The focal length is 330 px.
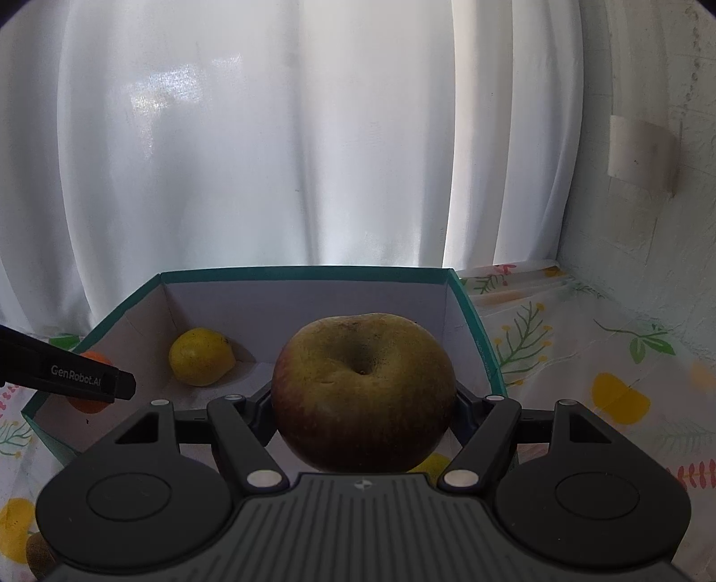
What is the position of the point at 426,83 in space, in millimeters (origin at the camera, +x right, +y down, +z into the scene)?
(73, -248, 317)

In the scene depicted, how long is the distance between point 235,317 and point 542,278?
17.13 inches

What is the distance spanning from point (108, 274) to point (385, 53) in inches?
16.58

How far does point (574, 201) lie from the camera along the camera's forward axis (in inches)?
17.51

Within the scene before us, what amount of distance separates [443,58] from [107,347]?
0.447 meters

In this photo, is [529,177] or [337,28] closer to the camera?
[337,28]

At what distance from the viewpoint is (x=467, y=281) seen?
0.462m

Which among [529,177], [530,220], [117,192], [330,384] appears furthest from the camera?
[530,220]

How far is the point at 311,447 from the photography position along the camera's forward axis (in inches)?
3.66

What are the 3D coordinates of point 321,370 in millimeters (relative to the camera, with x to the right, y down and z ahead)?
(-13, 21, 101)

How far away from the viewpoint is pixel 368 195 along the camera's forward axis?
0.386 meters

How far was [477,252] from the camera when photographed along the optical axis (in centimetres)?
46.4

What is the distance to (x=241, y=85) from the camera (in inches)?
11.04

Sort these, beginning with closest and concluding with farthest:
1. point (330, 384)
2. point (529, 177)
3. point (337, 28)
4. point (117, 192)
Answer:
point (330, 384)
point (337, 28)
point (117, 192)
point (529, 177)

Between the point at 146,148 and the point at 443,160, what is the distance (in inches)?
13.75

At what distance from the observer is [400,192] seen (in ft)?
1.283

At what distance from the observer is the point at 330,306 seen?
0.959 ft

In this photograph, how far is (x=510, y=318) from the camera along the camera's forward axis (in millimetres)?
377

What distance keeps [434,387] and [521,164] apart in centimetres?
43.7

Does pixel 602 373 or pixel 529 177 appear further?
pixel 529 177

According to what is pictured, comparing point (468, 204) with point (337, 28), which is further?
point (468, 204)

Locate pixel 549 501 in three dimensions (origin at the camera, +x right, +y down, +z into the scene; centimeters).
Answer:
(3.3, 3.6, 4.5)

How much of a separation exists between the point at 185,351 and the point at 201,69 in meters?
0.290
